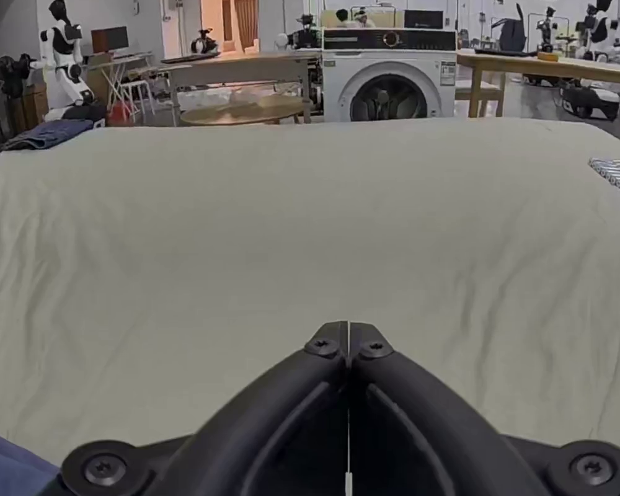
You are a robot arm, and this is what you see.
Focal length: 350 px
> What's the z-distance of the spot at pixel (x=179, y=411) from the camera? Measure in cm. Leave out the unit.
27
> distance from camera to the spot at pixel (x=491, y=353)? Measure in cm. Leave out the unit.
29
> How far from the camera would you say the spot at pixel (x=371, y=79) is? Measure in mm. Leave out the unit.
1364
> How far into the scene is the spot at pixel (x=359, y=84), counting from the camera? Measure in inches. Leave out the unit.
54
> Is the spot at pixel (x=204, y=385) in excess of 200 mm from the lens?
Yes.
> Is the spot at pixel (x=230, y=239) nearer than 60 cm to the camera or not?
Yes.
